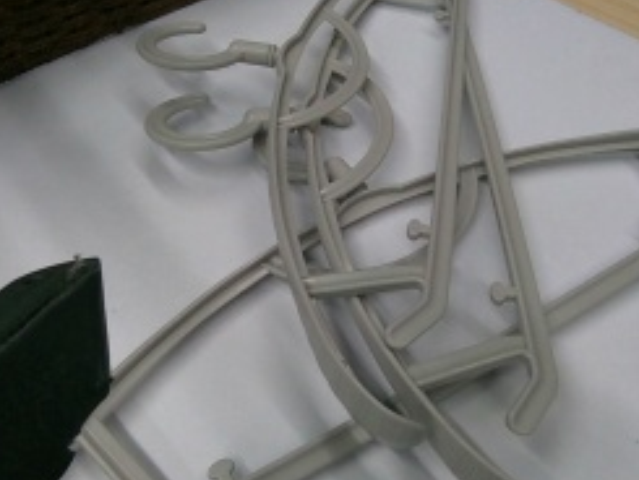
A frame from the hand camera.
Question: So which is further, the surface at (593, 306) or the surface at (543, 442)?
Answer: the surface at (593, 306)

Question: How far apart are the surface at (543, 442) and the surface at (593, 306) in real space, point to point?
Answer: 7.1 cm

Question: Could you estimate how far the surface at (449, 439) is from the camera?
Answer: 20.8 cm

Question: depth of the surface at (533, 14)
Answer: 40.6 cm

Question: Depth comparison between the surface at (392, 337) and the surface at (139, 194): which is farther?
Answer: the surface at (139, 194)

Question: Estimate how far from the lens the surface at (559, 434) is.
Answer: 22.4 cm

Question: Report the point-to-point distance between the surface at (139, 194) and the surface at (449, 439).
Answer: 20.0 cm

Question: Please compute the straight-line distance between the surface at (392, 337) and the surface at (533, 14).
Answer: 28.6 cm

